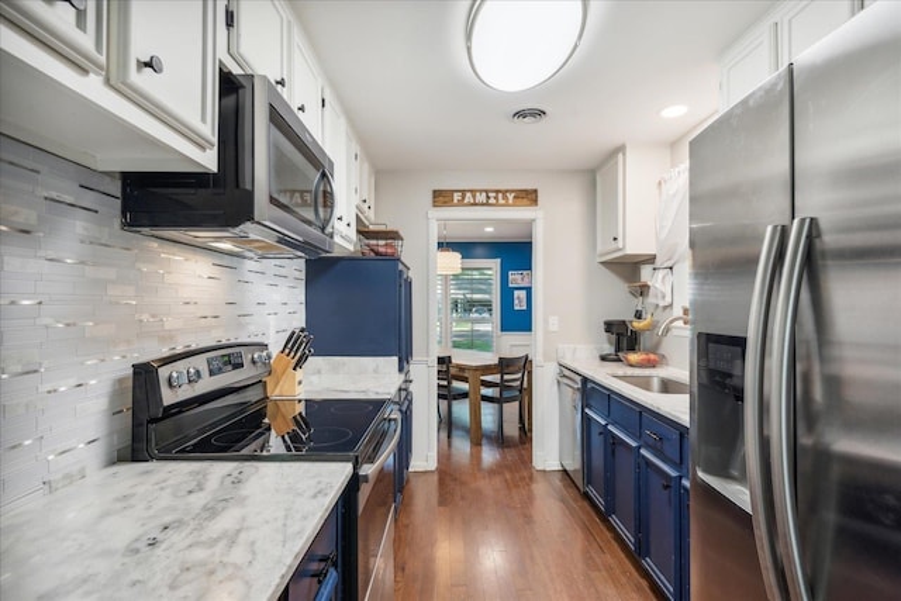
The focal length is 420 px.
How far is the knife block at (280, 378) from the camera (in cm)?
188.7
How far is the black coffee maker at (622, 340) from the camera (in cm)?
325.0
